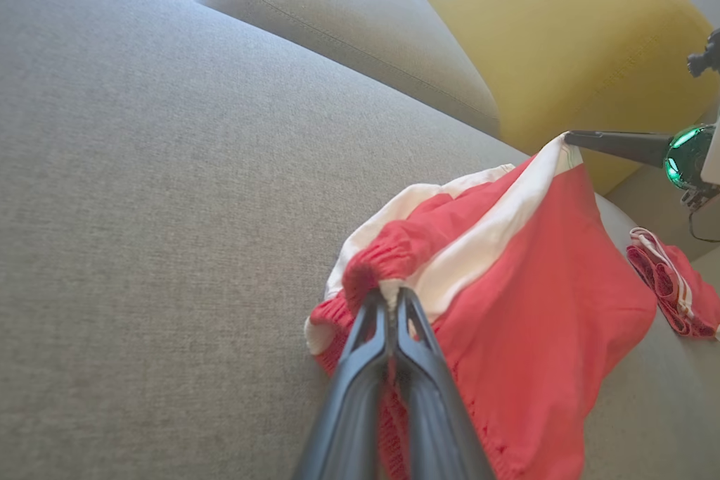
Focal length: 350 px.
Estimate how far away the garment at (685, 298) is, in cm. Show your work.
Real size ≈ 16.3 cm
Edge pixels: (634, 228), (714, 337)
Size in pixels = √((714 - 634)² + (337 - 228)²) = 135 px
Distance = focal length · real size / size in pixels = 350 · 16.3 / 135 = 42.3 cm
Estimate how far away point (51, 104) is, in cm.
15.5
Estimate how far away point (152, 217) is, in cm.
14.7
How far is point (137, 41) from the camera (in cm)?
21.2
